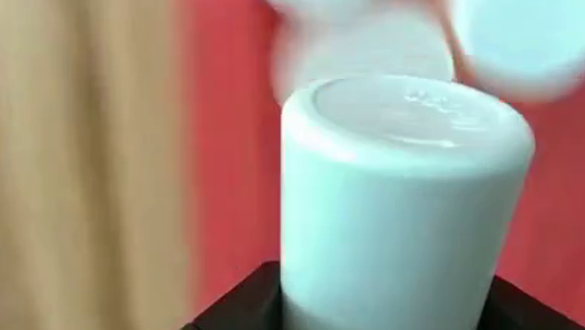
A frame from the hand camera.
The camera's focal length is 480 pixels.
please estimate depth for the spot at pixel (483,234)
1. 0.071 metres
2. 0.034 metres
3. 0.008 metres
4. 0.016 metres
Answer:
1. 0.071 metres
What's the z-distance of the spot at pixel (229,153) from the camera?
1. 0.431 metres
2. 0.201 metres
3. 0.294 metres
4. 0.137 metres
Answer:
2. 0.201 metres
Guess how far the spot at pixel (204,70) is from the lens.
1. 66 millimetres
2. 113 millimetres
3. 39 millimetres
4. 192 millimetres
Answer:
4. 192 millimetres
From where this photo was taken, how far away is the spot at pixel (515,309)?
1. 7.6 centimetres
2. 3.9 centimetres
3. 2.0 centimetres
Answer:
1. 7.6 centimetres
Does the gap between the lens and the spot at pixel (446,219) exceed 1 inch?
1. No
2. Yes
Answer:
2. Yes
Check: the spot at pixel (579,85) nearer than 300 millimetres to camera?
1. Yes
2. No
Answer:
1. Yes
